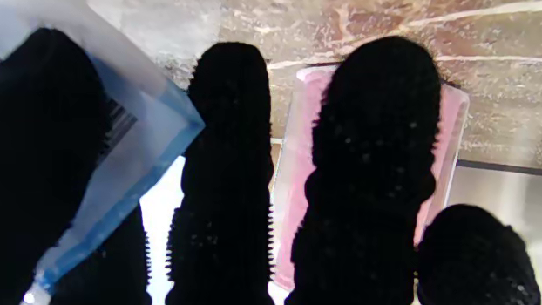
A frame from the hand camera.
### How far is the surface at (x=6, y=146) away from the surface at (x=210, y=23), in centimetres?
Roughly 12.8 cm in a straight line.

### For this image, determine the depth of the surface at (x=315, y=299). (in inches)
It's about 3.7 in away.

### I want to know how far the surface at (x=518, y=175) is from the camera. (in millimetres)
Maybe 645 mm.

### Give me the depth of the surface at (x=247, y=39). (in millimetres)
Roughly 195 mm from the viewpoint.

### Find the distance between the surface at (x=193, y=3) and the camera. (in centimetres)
I'd say 16.0 cm.

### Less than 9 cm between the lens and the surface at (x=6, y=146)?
yes

